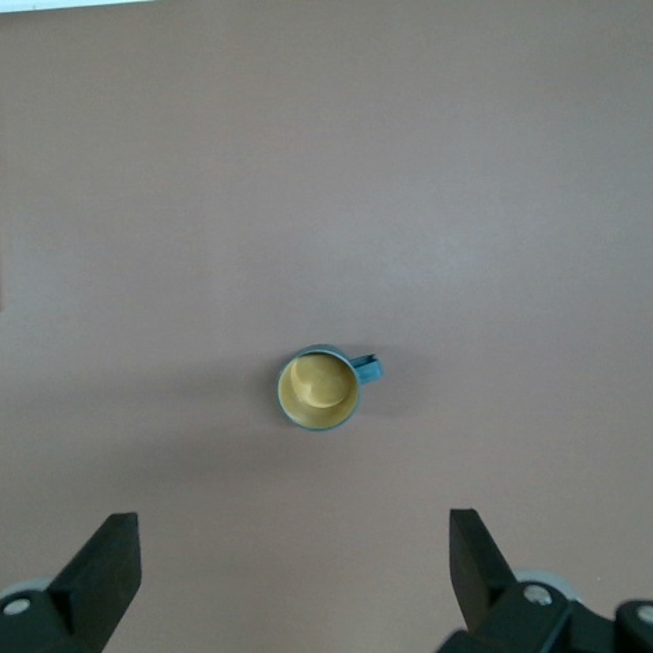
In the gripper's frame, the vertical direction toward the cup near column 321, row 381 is down.
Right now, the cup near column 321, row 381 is 0.43 m from the gripper tips.
